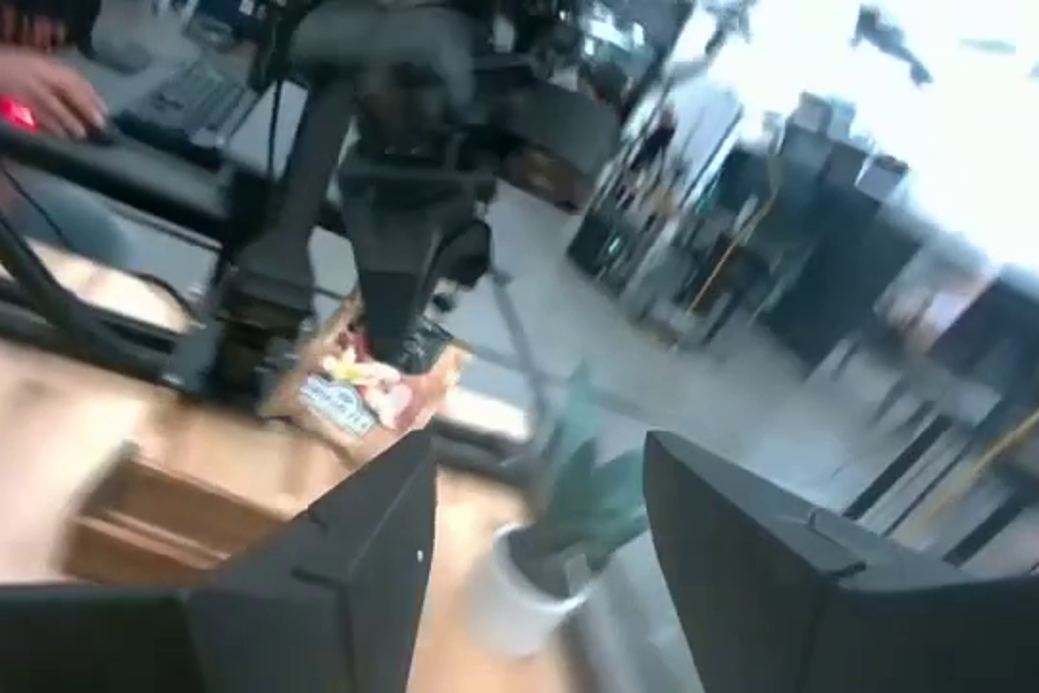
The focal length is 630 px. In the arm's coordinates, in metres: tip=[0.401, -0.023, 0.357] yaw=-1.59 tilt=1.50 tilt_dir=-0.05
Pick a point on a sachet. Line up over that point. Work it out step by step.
Sachet: pixel (370, 393)
Where the gripper would land: below the image
Offset right in the image ≈ -0.027 m
Offset up in the image ≈ 0.127 m
Image right, in the arm's axes = (cos(yaw), sin(yaw)) = (cos(-1.59), sin(-1.59)) = (-0.019, -1.000)
Image up, in the arm's axes = (-sin(yaw), cos(yaw)) = (1.000, -0.019)
Move = offset right × image right + offset up × image up = -0.027 × (-0.019, -1.000) + 0.127 × (1.000, -0.019) = (0.128, 0.025) m
Goal = tip + move = (0.401, -0.023) + (0.128, 0.025) = (0.529, 0.002) m
Length of the move = √(0.128² + 0.025²) = 0.130 m
Lined up before moving (within 0.02 m)? 0.130 ≥ 0.02, so no
